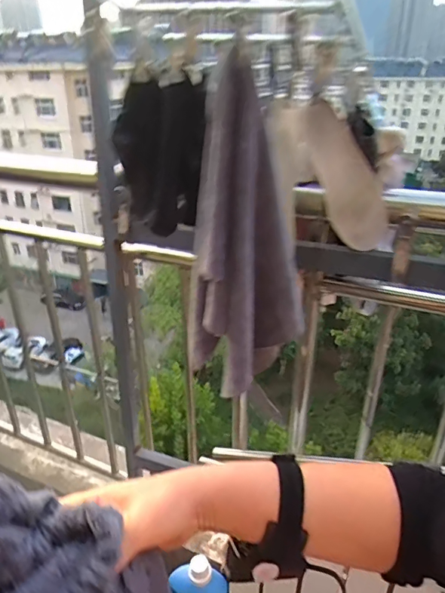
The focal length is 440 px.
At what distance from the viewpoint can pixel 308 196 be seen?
73.2cm

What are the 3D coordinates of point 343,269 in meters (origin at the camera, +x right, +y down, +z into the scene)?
(0.191, -0.042, 0.697)

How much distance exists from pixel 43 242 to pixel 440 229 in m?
0.895

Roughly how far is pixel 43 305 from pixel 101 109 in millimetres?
665

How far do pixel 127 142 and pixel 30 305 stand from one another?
0.775m

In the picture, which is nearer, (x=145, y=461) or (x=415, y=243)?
(x=415, y=243)

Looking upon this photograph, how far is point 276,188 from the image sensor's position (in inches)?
20.10

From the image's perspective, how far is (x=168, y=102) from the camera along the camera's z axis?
0.627 metres

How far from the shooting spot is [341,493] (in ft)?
1.214

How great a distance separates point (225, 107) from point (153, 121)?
0.611 feet

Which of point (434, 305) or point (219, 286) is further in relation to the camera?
point (434, 305)

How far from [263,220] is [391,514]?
327 millimetres

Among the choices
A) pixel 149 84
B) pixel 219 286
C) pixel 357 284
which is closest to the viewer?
pixel 219 286

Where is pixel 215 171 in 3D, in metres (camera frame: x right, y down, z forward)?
(-0.008, -0.141, 0.499)

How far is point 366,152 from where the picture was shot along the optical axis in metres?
0.666

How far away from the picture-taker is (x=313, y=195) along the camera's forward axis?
2.373 feet

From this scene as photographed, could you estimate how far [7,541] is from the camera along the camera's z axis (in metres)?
0.279

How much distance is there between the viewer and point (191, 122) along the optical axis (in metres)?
0.619

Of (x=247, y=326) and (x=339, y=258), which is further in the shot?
(x=339, y=258)

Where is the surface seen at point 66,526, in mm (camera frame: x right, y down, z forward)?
(-108, 159, 305)

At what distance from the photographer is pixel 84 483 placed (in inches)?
57.58

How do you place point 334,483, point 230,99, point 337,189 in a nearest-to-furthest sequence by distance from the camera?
point 334,483 < point 230,99 < point 337,189
